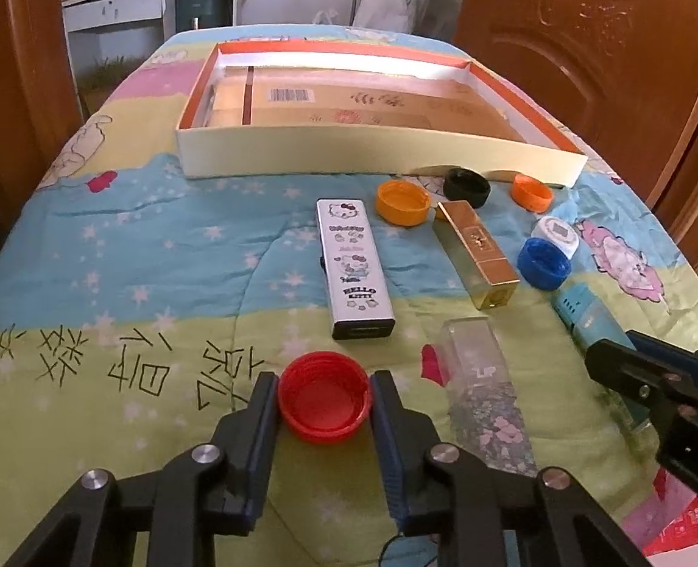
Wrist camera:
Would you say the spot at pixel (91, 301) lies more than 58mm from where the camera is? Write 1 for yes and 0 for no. 1
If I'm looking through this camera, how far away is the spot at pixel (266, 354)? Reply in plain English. Depth: 139mm.
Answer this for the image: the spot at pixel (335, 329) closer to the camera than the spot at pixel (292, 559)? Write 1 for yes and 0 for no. 0
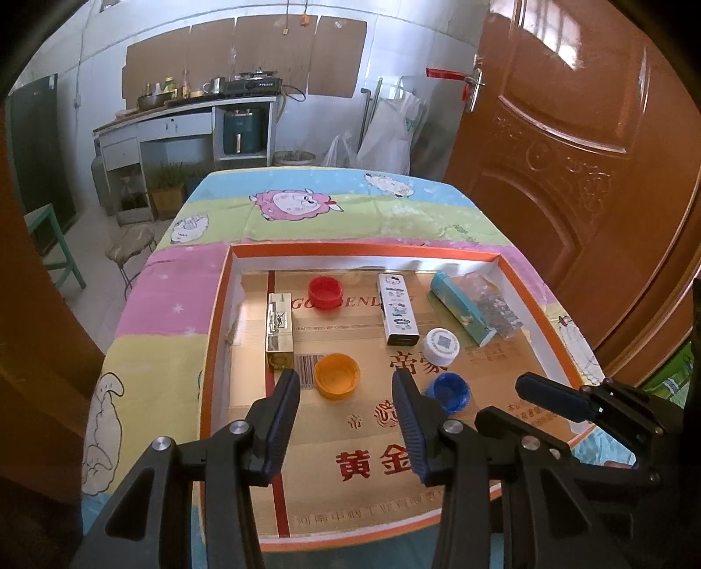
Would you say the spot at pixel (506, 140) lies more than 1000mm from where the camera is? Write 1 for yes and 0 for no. 0
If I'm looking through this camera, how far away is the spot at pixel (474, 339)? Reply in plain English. Depth: 226mm.
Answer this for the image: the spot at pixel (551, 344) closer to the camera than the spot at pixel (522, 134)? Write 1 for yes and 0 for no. 1
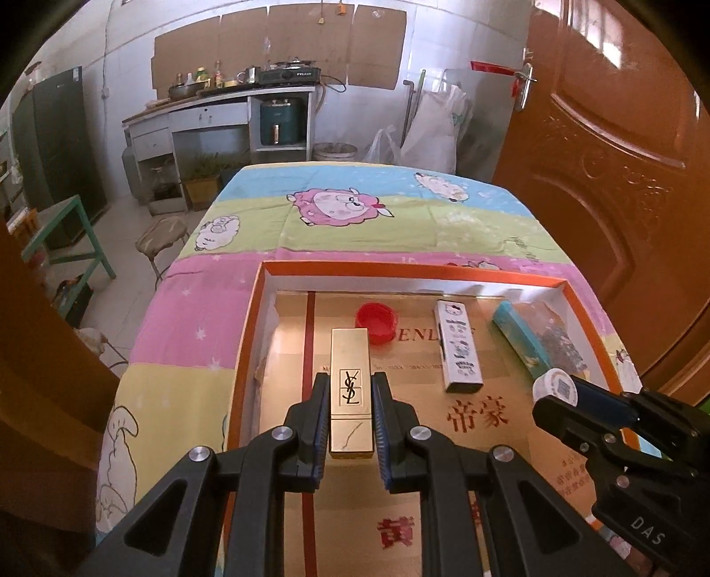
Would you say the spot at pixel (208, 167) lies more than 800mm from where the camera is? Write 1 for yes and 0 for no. 1
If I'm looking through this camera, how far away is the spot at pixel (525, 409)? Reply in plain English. Depth: 164mm.
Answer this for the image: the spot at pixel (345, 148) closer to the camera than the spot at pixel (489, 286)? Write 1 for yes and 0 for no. 0
